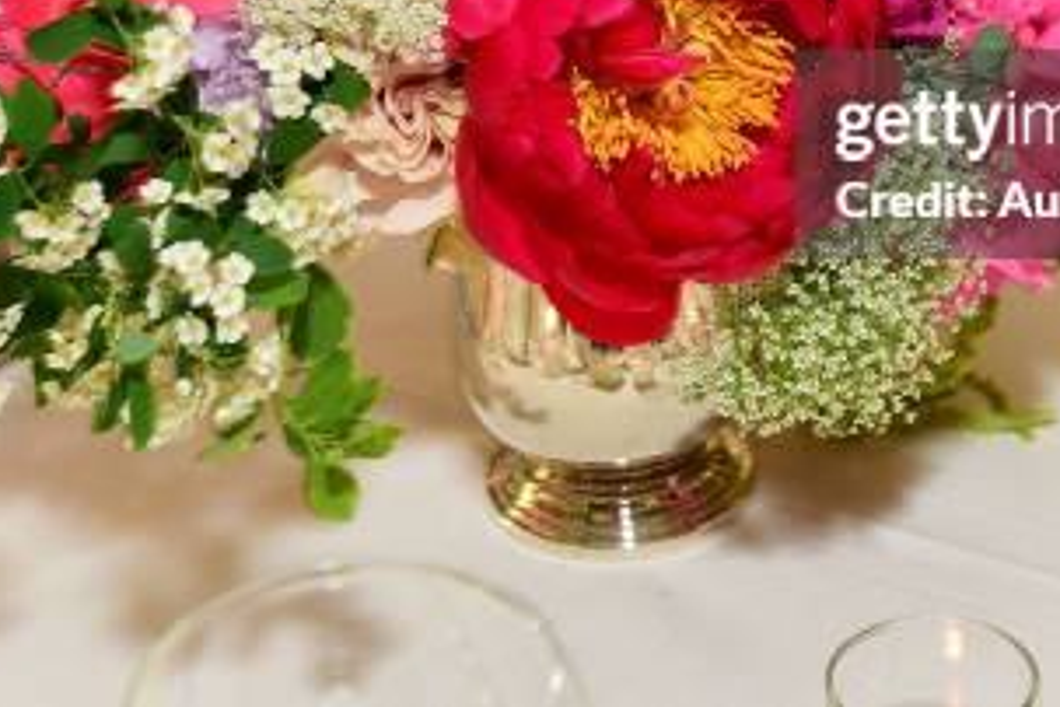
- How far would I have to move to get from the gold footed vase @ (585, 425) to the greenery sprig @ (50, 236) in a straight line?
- 19.5 cm
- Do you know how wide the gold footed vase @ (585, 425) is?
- 10.7 cm
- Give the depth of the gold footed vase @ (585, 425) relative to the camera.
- 122.1 cm
